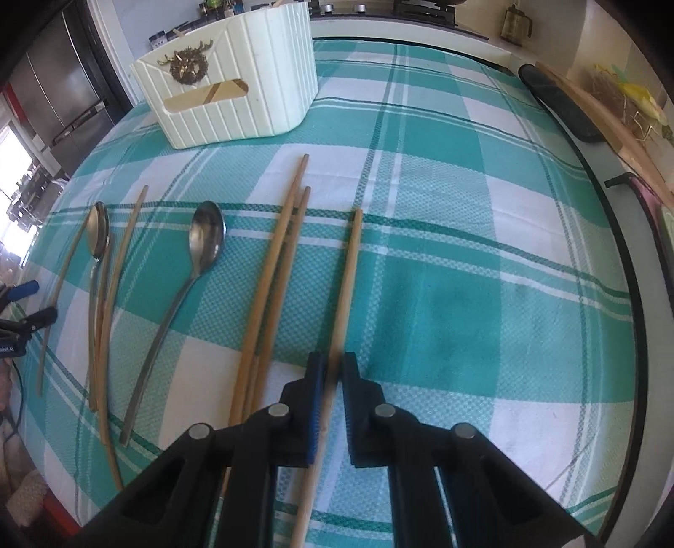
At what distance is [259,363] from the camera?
126mm

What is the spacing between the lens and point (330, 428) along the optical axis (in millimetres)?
112

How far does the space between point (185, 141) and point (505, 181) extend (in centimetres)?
30.7

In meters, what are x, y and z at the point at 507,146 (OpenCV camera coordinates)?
(0.179, -0.147, 0.188)

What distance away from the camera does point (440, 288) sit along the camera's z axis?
0.446 ft

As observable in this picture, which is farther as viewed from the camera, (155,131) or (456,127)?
(155,131)

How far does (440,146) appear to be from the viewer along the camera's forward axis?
0.609ft

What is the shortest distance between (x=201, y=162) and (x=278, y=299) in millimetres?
168

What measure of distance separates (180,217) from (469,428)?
0.219 meters

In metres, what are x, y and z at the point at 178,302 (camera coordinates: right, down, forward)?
(-0.097, 0.007, 0.143)

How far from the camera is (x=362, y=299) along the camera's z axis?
137mm

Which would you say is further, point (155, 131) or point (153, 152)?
point (155, 131)

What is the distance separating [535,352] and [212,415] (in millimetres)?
187

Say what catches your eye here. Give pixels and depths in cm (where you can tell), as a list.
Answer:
- slim spoon (202, 249): 14.4 cm
- large spoon (98, 230)

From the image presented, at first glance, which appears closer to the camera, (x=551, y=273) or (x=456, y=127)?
(x=551, y=273)

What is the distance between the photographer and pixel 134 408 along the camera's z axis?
11.7 cm

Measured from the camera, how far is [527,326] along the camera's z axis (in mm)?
121

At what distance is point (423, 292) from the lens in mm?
135
